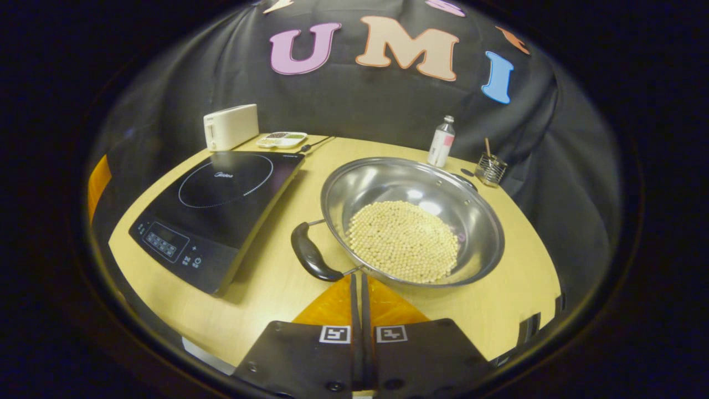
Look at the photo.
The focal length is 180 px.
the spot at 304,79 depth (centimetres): 48.9
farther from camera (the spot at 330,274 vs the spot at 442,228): spot at 442,228
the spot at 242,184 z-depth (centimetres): 25.8
